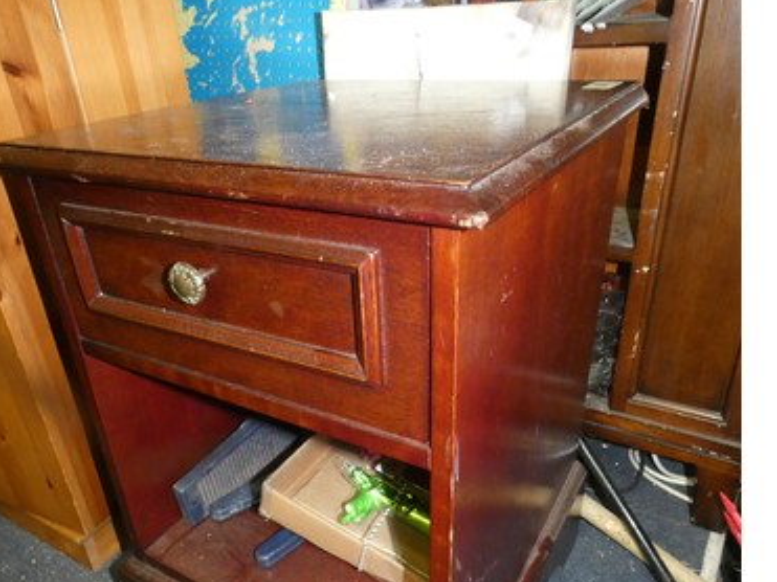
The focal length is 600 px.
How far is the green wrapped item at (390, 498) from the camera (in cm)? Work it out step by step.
Opposite edges: (341, 507), (430, 517)
Actual size ≈ 11.7 cm
Size in pixels = √((430 − 341)² + (517 − 507)²) = 90 px
Depth = focal length × actual size ÷ size in pixels = 600 × 11.7 ÷ 90 = 78.0 cm
